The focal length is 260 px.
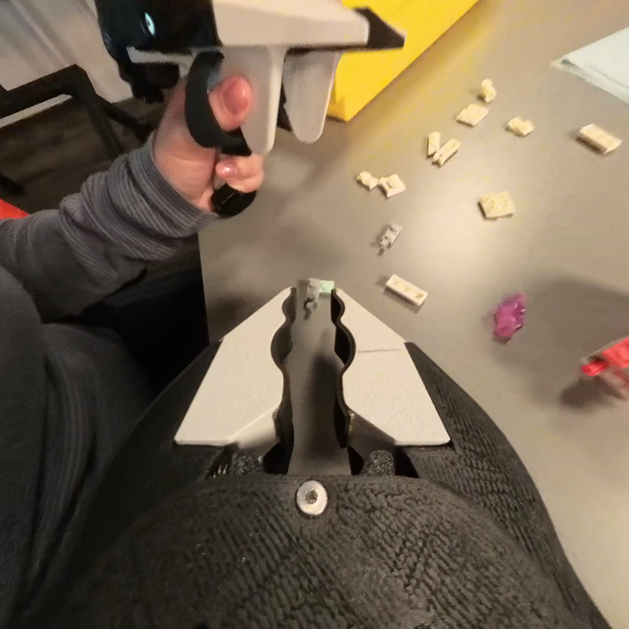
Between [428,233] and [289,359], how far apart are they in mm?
125

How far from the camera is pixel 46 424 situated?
157 mm

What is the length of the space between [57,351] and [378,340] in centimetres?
24.6

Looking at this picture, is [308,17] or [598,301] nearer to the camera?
[308,17]

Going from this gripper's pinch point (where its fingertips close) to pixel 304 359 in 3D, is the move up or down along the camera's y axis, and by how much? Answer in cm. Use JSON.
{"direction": "down", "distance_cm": 4.1}

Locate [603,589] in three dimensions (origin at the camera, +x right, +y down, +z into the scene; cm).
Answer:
(10.7, 10.2, 9.8)

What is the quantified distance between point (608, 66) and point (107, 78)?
286.3cm

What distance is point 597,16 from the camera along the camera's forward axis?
239 millimetres

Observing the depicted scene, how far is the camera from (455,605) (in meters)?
0.038

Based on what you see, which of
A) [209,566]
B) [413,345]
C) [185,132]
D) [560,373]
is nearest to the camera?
[209,566]

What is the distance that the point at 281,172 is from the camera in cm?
23.8

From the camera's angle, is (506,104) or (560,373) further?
(506,104)

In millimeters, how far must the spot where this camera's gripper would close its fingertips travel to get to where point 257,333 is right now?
61

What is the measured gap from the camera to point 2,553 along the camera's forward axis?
0.390ft

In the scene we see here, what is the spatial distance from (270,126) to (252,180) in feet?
0.231

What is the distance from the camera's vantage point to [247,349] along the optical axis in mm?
92

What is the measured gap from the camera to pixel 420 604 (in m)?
0.038

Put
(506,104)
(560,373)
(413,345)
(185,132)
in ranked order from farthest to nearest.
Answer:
(506,104) > (185,132) > (560,373) > (413,345)

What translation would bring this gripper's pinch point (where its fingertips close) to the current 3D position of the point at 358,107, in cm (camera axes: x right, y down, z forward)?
(4.1, -17.8, 9.1)

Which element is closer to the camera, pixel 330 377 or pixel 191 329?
pixel 330 377

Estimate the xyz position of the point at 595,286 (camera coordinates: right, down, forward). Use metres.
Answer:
(0.153, -0.015, 0.143)

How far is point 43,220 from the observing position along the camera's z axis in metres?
0.235

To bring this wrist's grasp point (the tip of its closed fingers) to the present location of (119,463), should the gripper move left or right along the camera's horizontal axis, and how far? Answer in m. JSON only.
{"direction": "left", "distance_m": 0.044}

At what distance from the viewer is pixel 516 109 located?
21.1 centimetres

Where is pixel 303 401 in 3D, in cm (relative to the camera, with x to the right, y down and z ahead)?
(-0.6, 4.9, 15.0)

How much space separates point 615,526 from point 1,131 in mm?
3830

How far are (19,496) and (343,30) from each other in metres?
0.255
